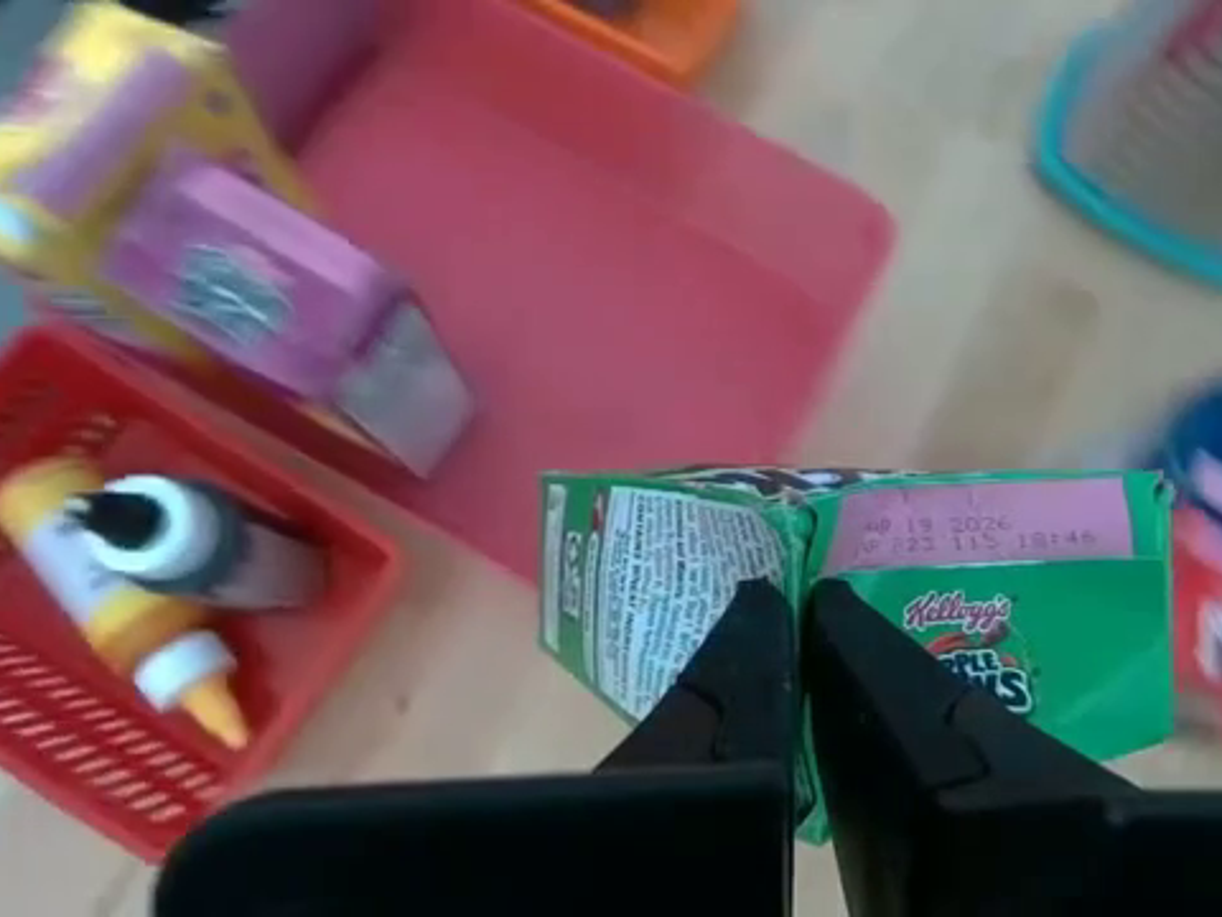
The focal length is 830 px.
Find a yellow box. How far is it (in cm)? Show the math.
Location: (131, 92)
Endpoints: (48, 298), (226, 53)
Apparent size = √((226 - 48)² + (298 - 53)²) = 303 px
Physical size ≈ 8.5 cm
Distance = focal length · physical size / apparent size = 830 · 8.5 / 303 = 23.3 cm
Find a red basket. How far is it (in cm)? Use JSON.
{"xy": [6, 678], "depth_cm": 26.7}
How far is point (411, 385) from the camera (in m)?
0.25
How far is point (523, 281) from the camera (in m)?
0.35
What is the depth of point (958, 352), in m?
0.37
